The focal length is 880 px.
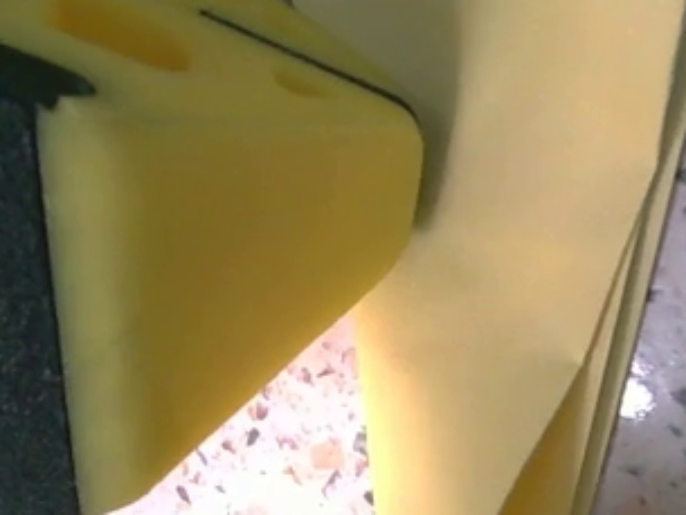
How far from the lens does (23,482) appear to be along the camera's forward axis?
0.062 m

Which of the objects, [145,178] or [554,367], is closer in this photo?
[145,178]

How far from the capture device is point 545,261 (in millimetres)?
77

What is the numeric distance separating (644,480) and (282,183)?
41 millimetres

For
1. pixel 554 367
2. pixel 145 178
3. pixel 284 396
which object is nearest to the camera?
pixel 145 178

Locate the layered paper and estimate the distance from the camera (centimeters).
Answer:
(518, 178), 7.8 centimeters

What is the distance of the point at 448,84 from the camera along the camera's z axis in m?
0.081

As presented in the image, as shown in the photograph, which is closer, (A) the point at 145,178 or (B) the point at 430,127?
(A) the point at 145,178

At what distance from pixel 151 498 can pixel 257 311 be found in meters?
0.069

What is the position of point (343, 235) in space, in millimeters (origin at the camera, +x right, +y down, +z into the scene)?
(0, -2, 73)

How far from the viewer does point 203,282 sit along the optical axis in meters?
0.060

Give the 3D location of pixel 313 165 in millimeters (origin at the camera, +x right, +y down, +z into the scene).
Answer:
(-2, -7, 66)

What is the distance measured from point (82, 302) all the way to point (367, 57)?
0.043 meters

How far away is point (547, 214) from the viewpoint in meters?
0.076

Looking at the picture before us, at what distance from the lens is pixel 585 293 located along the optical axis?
75mm

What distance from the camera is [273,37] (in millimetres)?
76

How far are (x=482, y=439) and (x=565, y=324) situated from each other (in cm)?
1.4

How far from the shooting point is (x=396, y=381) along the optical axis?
0.289 ft
